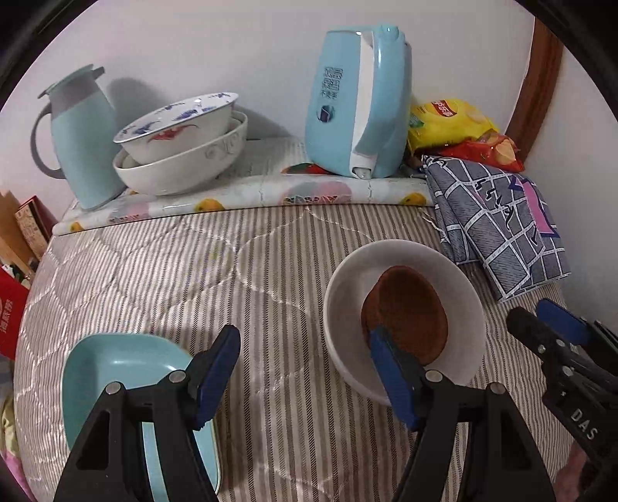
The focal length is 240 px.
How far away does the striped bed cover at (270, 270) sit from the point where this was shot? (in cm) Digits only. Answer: 22.4
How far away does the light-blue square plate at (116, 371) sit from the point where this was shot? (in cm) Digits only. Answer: 14.2
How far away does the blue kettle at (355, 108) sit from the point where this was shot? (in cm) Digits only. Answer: 21.7
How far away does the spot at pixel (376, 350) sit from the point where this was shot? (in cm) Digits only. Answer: 10.4
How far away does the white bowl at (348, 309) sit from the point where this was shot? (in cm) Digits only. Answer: 15.9
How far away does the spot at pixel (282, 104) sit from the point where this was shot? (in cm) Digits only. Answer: 33.2
